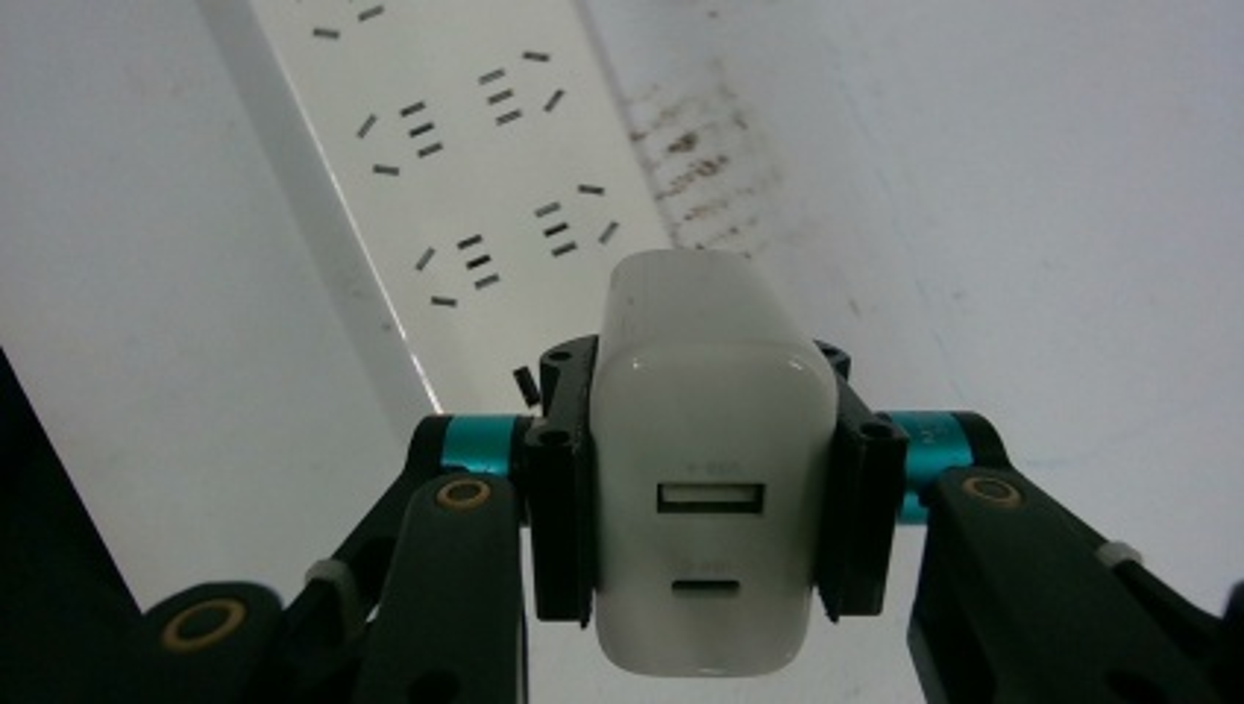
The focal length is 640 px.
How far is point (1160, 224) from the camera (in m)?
0.231
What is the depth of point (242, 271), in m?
0.216
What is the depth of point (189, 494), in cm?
22.2
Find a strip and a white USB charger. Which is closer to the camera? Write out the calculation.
Strip: pixel (441, 162), depth ≈ 18.9 cm
White USB charger: pixel (708, 497), depth ≈ 8.2 cm
Depths: 8.2 < 18.9
Closer: white USB charger
